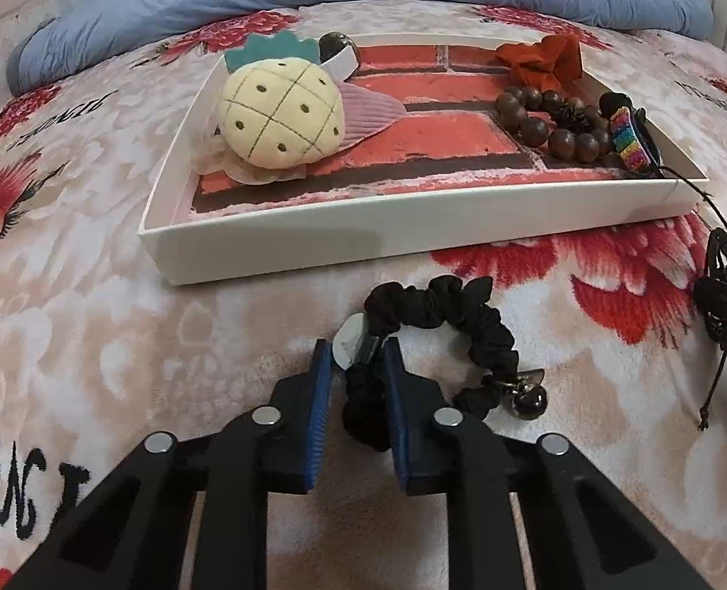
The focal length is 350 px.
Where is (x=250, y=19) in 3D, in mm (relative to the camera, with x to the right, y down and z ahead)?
(-192, -468, 442)

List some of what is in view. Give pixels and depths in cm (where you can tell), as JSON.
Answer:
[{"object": "orange scrunchie", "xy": [540, 57], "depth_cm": 20.9}, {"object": "white box", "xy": [298, 242], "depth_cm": 12.9}, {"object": "wooden bead bracelet", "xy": [550, 124]}, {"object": "plush pineapple clip", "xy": [278, 115], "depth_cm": 13.1}, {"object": "black scrunchie", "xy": [470, 322], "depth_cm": 12.5}]

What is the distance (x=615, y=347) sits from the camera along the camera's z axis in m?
0.124

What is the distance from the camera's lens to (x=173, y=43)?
0.448 metres

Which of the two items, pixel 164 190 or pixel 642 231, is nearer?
pixel 164 190

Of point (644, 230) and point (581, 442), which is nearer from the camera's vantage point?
point (581, 442)

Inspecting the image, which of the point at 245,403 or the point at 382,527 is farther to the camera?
the point at 245,403

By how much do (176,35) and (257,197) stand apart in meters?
0.651

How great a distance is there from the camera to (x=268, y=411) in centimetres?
8.1

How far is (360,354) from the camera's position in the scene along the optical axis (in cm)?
12.5

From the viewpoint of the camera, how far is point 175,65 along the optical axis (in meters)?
0.343

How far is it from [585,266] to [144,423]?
0.207m

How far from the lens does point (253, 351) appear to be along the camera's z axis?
0.426ft

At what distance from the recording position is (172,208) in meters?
0.142

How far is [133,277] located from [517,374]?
17.4 centimetres

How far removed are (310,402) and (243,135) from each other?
4.40 inches

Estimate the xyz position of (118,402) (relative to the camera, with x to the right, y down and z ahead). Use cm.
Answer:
(-9.9, 4.7, 11.4)

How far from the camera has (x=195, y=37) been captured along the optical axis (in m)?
0.436
